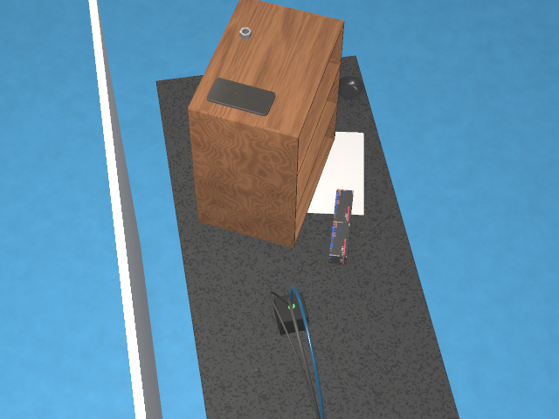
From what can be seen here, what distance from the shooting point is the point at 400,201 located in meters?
4.087

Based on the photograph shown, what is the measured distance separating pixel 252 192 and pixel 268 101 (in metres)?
0.285

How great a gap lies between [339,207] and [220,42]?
1.839 ft

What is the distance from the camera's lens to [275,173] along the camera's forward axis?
2.686 m

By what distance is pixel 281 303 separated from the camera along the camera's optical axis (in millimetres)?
2768

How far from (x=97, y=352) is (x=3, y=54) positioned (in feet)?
4.617

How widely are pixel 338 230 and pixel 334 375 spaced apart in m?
0.400

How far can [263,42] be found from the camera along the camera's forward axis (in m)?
2.708

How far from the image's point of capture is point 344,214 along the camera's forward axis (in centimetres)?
295.0

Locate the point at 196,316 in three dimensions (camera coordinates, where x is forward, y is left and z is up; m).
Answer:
(2.822, 0.208, -0.269)

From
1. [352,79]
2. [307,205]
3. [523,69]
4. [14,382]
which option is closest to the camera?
[307,205]

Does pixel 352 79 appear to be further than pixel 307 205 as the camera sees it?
Yes

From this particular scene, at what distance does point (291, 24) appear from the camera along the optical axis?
2.741m

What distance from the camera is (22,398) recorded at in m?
3.638

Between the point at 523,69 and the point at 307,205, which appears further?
the point at 523,69

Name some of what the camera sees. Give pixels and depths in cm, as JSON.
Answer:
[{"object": "bowl", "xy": [350, 87], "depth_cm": 324.2}]

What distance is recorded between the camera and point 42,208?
405.6cm

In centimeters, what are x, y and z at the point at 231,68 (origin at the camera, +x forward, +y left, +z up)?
(266.0, 11.5, 33.5)
